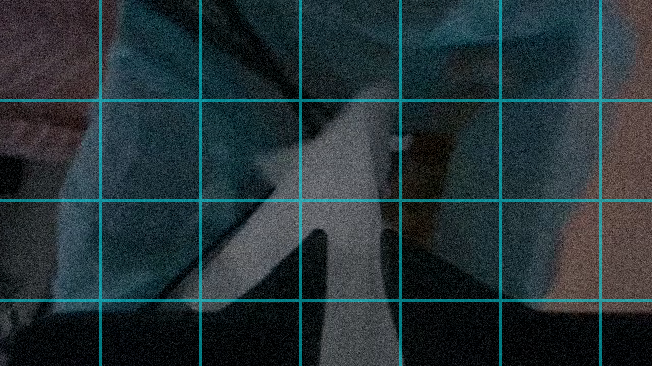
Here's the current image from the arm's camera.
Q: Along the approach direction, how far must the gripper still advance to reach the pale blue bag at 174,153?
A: 68mm
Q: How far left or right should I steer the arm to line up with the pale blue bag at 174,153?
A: 89mm to the left
